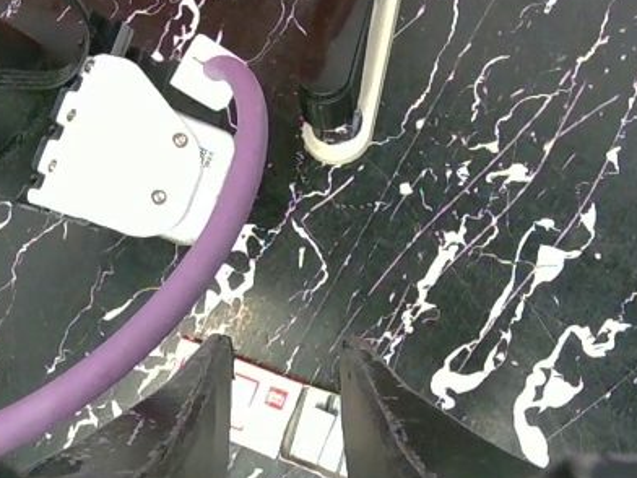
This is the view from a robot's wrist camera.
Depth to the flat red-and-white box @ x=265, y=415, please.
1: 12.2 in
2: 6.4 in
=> 1: 12.2 in
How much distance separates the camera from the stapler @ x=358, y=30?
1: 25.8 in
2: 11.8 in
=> 2: 11.8 in
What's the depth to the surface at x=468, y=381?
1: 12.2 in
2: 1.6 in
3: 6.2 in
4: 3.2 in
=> 1: 12.2 in
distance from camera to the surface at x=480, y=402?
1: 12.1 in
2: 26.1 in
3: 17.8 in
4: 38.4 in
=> 1: 12.1 in
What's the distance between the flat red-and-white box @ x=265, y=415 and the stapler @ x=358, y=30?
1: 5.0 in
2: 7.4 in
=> 2: 7.4 in
